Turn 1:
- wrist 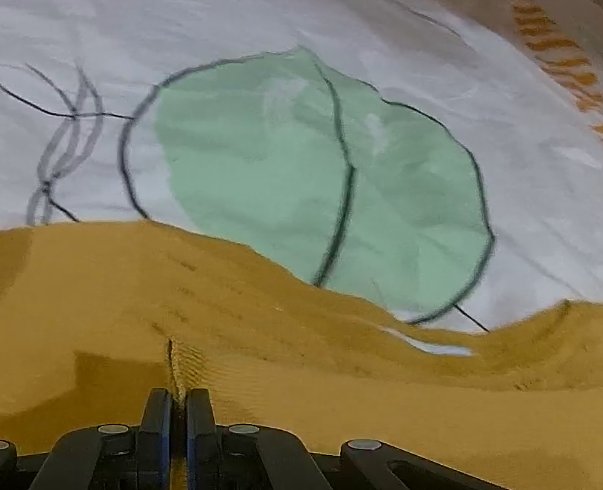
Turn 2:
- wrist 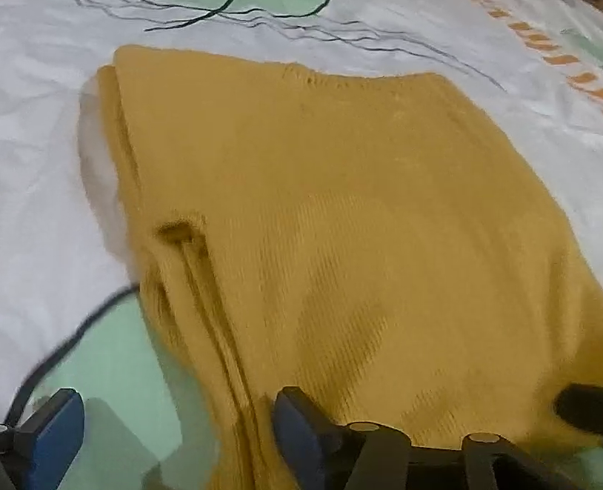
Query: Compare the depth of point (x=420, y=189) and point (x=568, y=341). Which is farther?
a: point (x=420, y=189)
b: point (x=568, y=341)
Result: a
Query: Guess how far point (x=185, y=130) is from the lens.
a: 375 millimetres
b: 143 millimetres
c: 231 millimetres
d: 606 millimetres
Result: c
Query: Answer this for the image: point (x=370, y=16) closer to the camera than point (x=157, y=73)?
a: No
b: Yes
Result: a
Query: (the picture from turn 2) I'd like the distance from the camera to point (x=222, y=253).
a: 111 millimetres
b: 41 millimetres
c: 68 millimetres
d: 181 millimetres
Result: d
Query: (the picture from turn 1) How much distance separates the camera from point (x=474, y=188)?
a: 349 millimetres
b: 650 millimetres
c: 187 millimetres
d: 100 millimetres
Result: a
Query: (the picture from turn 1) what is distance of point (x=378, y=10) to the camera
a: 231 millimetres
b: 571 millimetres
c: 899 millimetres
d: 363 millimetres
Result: b
